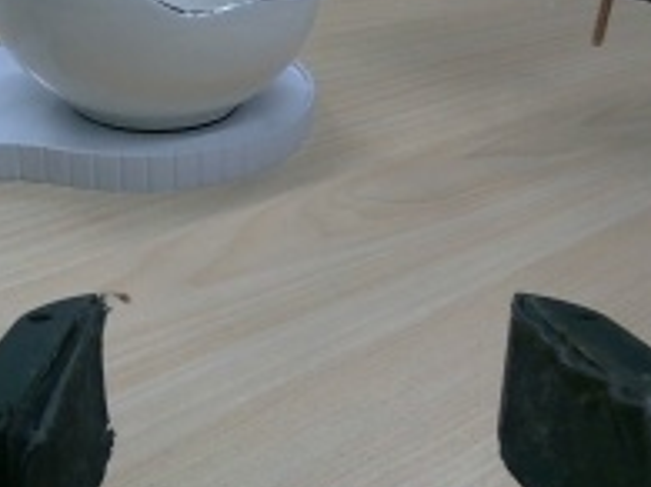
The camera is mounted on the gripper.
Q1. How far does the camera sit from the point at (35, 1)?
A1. 0.241 m

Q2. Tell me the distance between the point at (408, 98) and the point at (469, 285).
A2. 0.166 m

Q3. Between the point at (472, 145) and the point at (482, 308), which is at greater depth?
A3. the point at (472, 145)

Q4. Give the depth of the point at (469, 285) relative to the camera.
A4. 0.251 m

